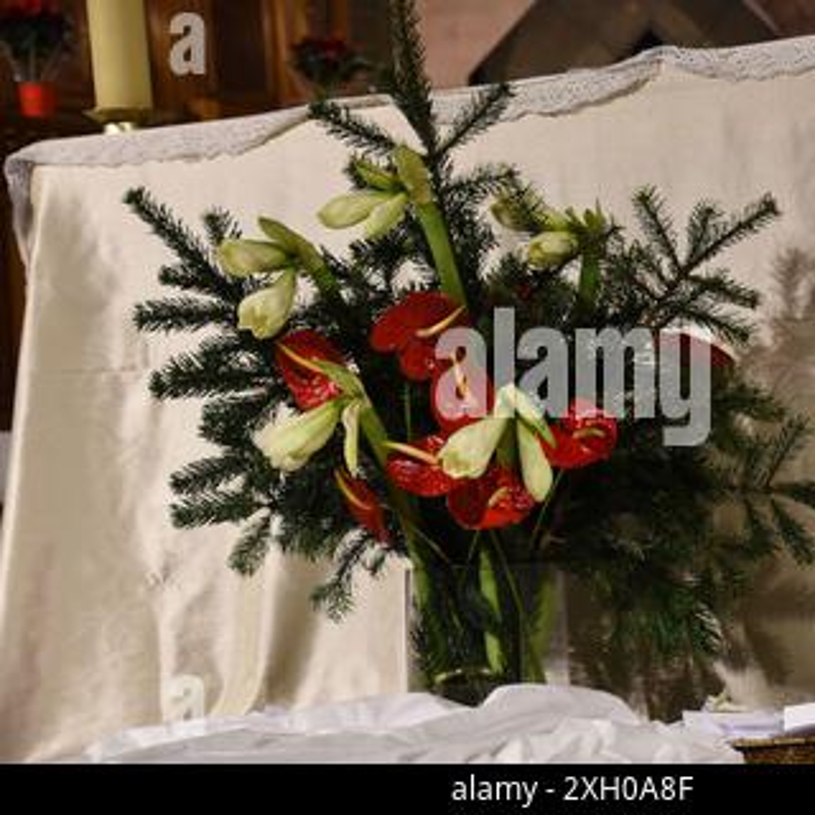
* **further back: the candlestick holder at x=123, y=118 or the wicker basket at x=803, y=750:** The candlestick holder
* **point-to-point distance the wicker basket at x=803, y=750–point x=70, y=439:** 1.2 metres
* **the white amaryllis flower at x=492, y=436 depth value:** 2.9 metres
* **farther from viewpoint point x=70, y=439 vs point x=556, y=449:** Point x=70, y=439
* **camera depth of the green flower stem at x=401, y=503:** 3.1 metres
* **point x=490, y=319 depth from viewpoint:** 3.0 metres
